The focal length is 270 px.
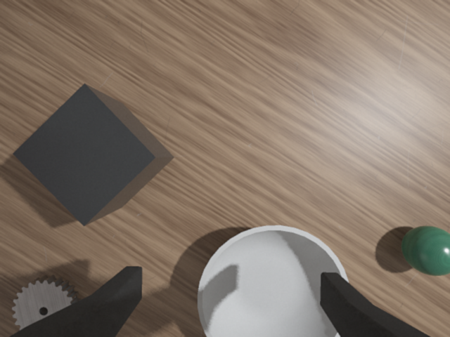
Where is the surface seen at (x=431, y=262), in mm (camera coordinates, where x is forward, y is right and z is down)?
(168, 128, 58)

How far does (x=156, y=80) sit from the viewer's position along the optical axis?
0.631 ft

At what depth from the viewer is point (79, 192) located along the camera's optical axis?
0.468 feet

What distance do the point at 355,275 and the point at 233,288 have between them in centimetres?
9.0

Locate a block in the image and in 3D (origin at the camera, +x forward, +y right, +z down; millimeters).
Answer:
(92, 154), at (142, -69, -7)

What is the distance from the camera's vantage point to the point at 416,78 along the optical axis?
192 mm

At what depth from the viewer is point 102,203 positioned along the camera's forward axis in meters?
0.143

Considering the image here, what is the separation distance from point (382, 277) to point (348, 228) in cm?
4.4

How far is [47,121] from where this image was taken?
0.141m

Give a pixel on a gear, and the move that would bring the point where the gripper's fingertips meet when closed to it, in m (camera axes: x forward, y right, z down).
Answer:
(42, 299), offset (0.057, -0.130, 0.034)

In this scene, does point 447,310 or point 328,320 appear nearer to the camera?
point 328,320

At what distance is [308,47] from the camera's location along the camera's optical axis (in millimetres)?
191

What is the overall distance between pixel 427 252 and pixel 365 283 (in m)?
0.050

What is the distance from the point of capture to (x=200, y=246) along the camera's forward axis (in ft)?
0.647

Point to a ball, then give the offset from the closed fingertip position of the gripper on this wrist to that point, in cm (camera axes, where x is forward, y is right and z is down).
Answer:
(427, 250), offset (3.6, 12.3, -0.7)

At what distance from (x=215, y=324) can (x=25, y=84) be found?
211 mm

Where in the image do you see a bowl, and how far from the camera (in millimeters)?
[267, 285], 194 millimeters

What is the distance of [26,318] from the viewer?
7.50 inches

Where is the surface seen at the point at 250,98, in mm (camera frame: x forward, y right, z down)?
(193, 18, -50)
